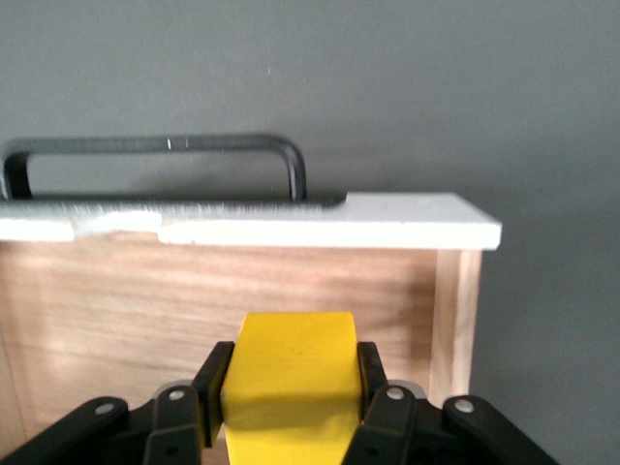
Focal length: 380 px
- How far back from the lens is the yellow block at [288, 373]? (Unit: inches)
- 5.4 inches
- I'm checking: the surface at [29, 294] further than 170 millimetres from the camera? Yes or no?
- yes
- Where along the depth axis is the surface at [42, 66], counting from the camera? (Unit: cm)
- 31.9 centimetres
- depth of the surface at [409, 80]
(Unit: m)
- 0.296 metres
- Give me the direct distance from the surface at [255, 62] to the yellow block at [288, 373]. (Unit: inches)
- 10.1 inches
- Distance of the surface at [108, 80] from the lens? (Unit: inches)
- 12.5 inches
